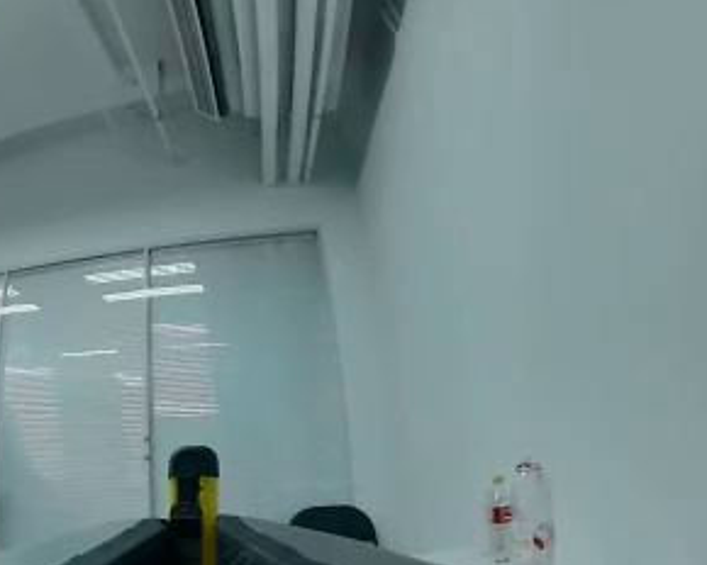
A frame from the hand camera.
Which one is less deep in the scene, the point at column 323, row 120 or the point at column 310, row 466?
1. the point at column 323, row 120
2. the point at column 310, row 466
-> 2. the point at column 310, row 466
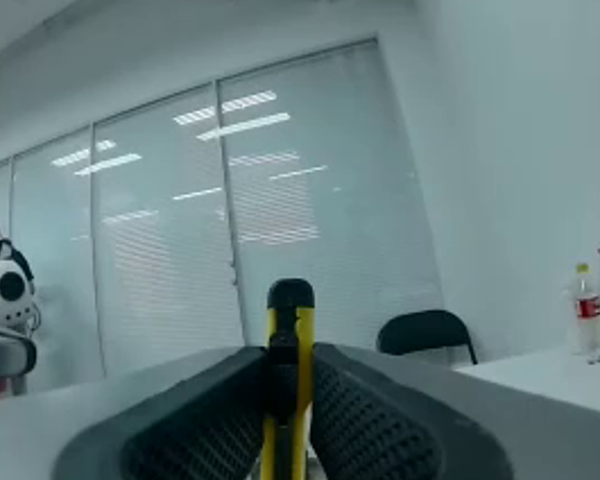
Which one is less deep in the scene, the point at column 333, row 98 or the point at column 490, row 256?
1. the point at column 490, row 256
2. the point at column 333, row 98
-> 1. the point at column 490, row 256
